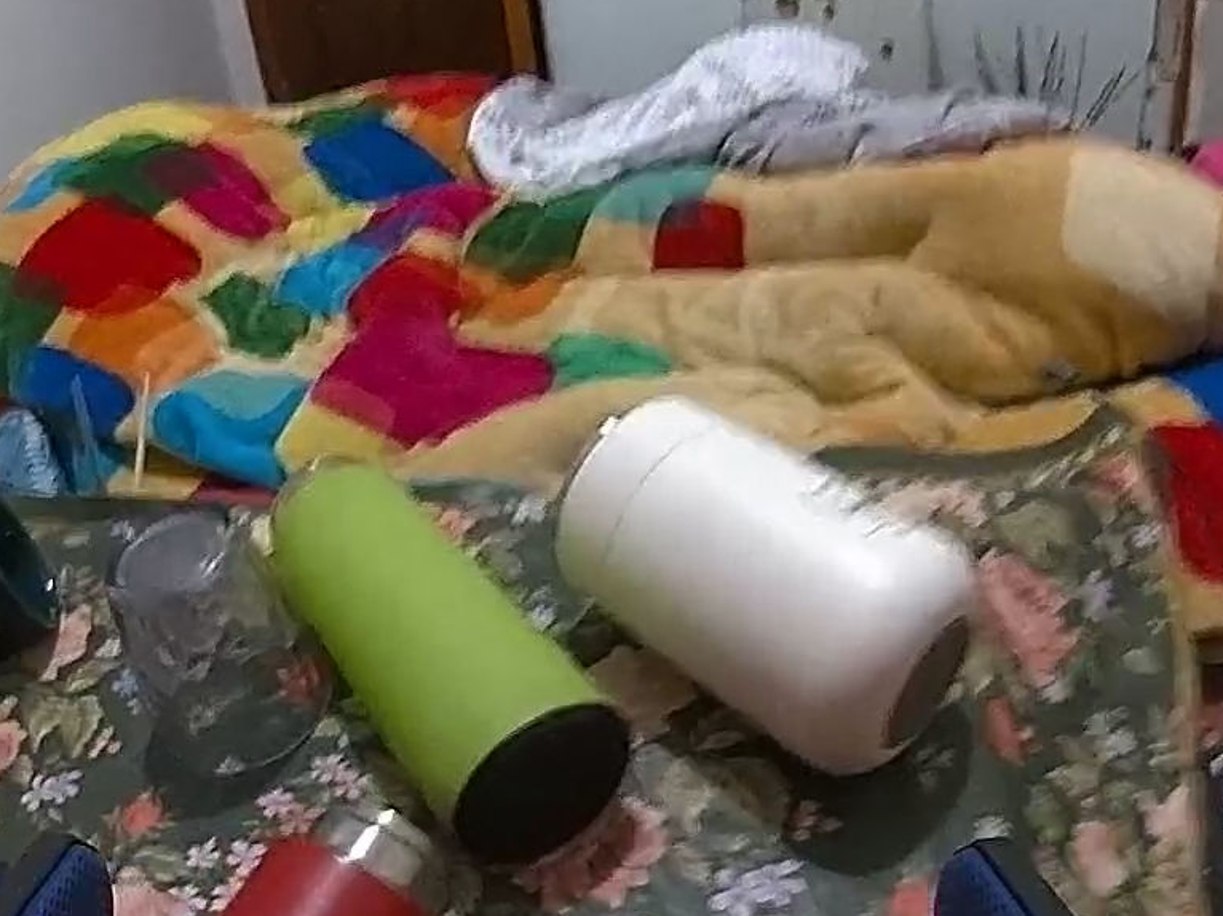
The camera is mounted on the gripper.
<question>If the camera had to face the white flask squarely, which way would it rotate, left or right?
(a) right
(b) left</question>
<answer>a</answer>
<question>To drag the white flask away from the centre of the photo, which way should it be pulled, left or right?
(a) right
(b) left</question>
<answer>a</answer>
